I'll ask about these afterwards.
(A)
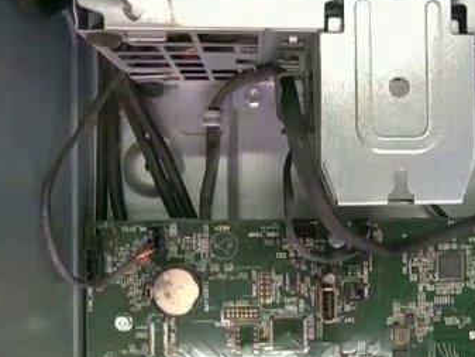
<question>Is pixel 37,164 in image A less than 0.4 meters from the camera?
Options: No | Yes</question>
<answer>Yes</answer>
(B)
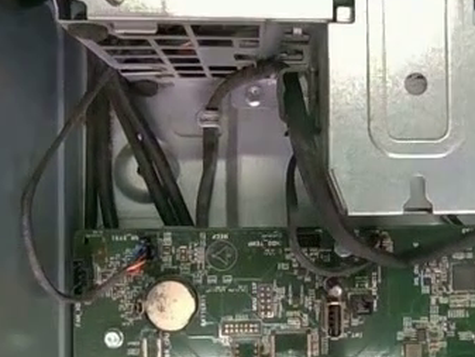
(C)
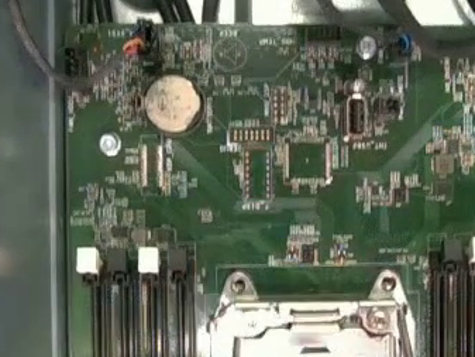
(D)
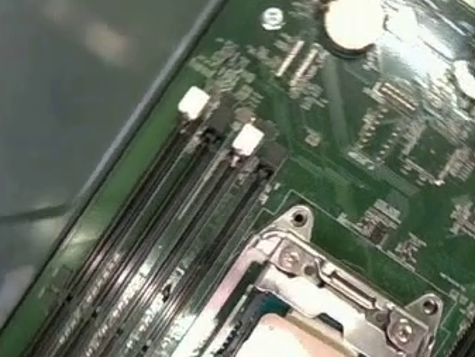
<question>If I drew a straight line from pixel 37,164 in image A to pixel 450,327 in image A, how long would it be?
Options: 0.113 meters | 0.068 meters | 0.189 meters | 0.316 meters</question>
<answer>0.189 meters</answer>
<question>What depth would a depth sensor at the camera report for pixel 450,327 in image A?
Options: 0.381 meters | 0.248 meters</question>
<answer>0.248 meters</answer>
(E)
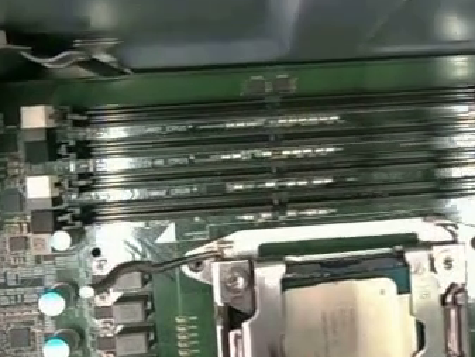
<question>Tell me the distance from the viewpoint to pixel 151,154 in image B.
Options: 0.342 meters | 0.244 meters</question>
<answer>0.244 meters</answer>
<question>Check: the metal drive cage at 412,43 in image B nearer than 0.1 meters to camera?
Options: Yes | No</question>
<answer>No</answer>
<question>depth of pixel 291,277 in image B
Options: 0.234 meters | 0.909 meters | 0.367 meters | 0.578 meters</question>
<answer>0.234 meters</answer>
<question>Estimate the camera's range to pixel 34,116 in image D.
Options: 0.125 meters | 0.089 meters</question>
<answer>0.125 meters</answer>
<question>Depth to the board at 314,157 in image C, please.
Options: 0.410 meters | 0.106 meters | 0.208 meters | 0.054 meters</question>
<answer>0.208 meters</answer>
